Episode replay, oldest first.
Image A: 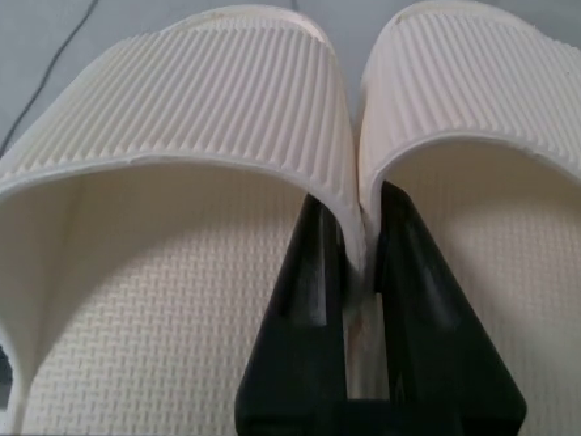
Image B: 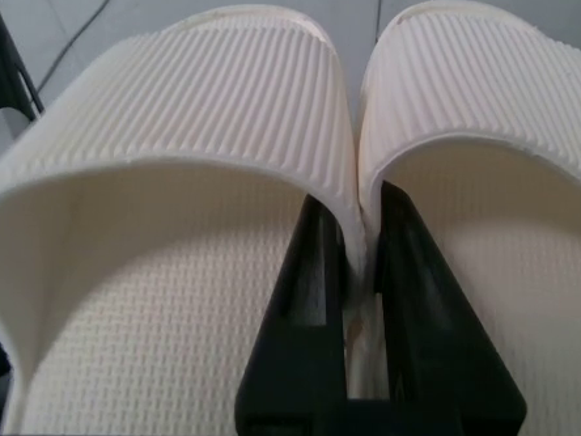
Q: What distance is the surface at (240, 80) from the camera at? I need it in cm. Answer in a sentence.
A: Relative to the camera, the surface at (240, 80) sits at a depth of 11.8 centimetres.
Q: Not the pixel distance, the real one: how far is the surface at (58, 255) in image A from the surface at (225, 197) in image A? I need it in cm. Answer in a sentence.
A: A string stretched from the surface at (58, 255) in image A to the surface at (225, 197) in image A would measure 5.4 centimetres.
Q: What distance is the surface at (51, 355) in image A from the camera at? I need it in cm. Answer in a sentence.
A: The surface at (51, 355) in image A appears at a camera distance of 12.2 centimetres.
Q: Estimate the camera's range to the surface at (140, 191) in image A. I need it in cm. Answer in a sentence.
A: In camera coordinates, the surface at (140, 191) in image A has a depth of 12.8 centimetres.
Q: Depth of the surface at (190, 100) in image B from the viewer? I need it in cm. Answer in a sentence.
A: The surface at (190, 100) in image B has a depth from the camera of 11.0 centimetres.
